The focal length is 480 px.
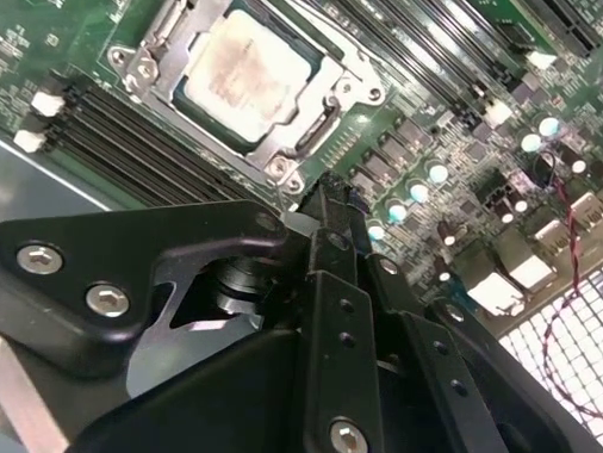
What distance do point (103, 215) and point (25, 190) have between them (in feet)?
0.53

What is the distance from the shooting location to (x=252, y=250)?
0.340 feet

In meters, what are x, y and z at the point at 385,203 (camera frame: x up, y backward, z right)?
(0.011, -0.229, 0.041)

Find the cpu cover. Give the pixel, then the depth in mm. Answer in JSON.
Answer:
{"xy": [154, 50], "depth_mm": 192}

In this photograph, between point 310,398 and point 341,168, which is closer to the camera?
point 310,398

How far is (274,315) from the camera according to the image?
0.11 m

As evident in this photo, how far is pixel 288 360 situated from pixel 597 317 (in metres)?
0.17

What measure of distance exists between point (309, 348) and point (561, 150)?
18.8cm

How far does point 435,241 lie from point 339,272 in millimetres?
145

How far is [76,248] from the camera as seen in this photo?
75 mm

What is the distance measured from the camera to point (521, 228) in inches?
9.05

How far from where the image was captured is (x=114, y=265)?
7.6 centimetres

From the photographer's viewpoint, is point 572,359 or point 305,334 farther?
point 572,359

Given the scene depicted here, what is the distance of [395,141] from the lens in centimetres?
20.7

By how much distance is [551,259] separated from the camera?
0.22 meters

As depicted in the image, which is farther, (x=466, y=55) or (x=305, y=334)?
(x=466, y=55)

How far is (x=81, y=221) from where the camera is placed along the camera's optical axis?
0.267 ft

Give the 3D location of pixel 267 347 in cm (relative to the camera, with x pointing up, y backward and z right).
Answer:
(-2.1, -8.1, -0.6)
